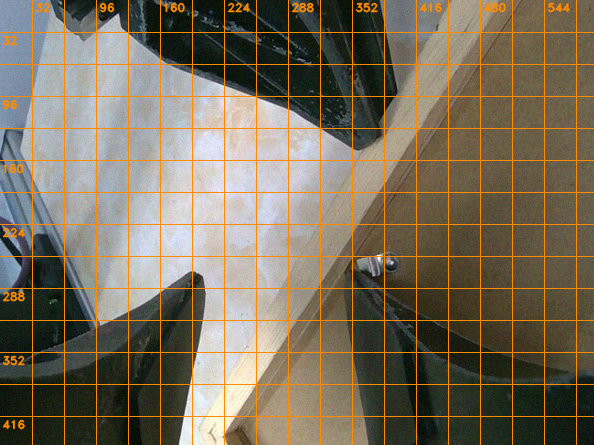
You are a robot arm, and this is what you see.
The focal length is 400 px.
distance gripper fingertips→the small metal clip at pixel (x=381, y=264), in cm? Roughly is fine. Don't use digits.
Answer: four centimetres
